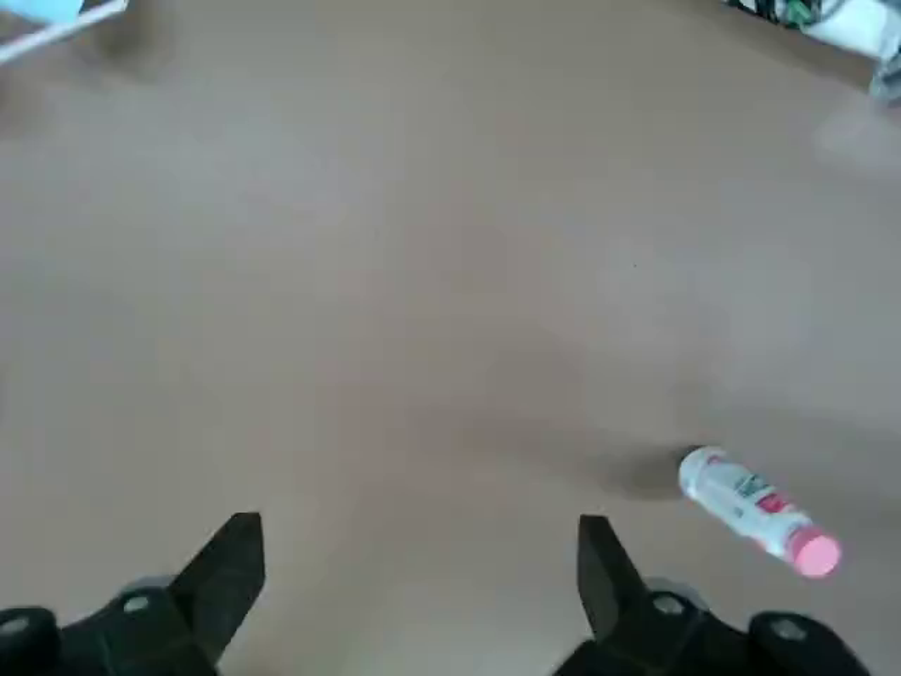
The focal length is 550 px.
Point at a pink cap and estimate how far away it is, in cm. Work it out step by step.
Position in the image: (814, 552)
Opposite edges: (795, 569), (829, 535)
Size in the image = √((829 − 795)² + (569 − 535)²) = 48 px
Actual size ≈ 4.3 cm
Depth = focal length × actual size / size in the image = 550 × 4.3 / 48 = 49.3 cm
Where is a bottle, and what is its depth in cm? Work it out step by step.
Position in the image: (724, 486)
Opposite edges: (686, 457), (833, 568)
Size in the image = √((833 − 686)² + (568 − 457)²) = 184 px
Actual size ≈ 19.4 cm
Depth = focal length × actual size / size in the image = 550 × 19.4 / 184 = 58.0 cm
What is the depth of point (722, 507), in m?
0.585
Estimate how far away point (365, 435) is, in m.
0.643
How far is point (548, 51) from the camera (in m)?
0.588
